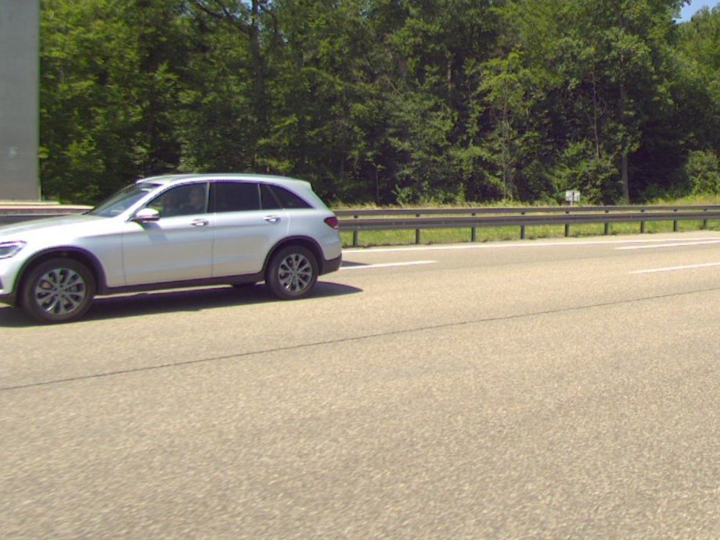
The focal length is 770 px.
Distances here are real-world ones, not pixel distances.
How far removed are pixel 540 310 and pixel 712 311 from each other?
209 cm

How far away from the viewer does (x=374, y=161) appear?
189ft

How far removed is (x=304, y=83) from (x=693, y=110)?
30673 mm

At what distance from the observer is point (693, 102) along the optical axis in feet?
191

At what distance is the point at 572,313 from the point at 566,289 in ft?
7.65

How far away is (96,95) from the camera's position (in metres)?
58.9

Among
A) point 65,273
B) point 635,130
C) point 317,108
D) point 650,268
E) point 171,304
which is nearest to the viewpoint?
point 65,273

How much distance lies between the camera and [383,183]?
63.2m

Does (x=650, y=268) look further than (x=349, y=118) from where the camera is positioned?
No

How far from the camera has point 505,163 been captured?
57565 millimetres

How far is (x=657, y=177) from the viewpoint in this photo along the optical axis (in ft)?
193

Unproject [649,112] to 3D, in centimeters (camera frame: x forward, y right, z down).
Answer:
(5345, 2103, -1090)

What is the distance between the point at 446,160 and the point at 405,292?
144ft

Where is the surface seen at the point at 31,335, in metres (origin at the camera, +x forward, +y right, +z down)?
(8.49, -3.26, 0.60)

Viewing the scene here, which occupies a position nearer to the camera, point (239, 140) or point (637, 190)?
point (239, 140)

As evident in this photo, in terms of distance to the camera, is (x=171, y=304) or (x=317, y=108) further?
(x=317, y=108)

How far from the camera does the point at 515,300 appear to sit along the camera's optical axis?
10.2 metres

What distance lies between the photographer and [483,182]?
55012mm

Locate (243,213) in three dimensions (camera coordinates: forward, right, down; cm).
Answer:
(1038, -148, -73)

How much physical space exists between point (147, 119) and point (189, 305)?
53.1 meters

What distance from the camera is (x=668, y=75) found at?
5808 cm

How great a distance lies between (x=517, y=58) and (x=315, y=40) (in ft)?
47.3

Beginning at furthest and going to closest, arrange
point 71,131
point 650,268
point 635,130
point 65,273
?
1. point 635,130
2. point 71,131
3. point 650,268
4. point 65,273
